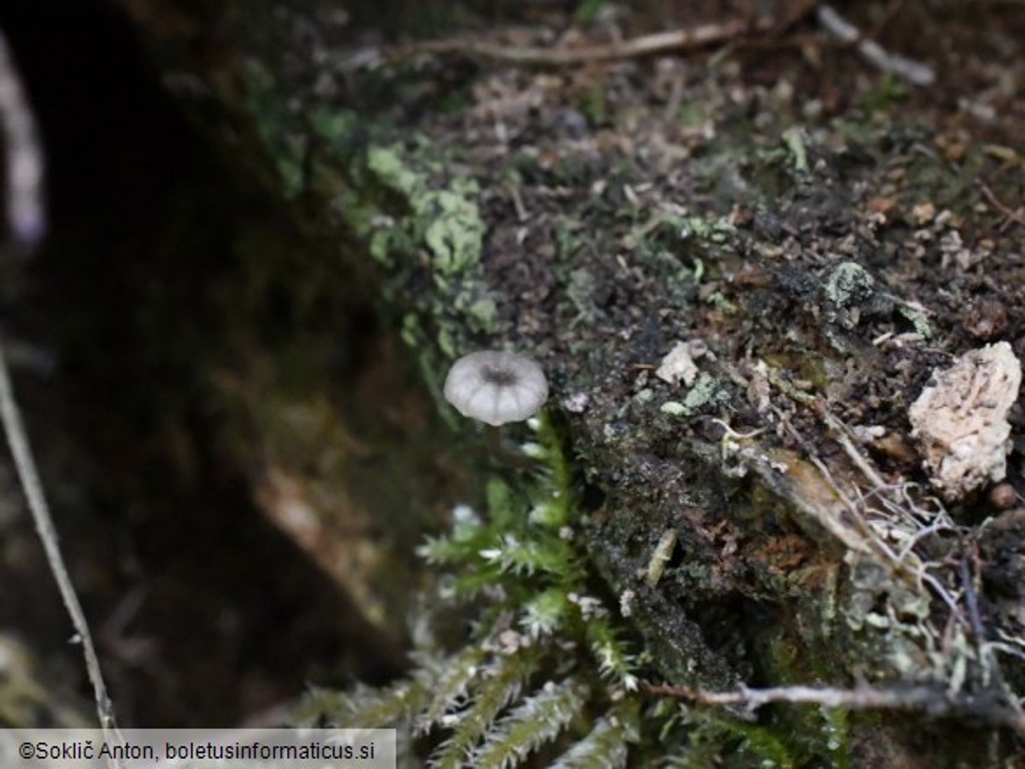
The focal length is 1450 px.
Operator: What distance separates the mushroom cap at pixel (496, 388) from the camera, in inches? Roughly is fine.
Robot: The depth is 5 in.
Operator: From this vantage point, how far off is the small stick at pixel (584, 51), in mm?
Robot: Maybe 154 mm.
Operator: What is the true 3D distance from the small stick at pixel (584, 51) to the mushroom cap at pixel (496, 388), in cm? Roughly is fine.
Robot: 5 cm
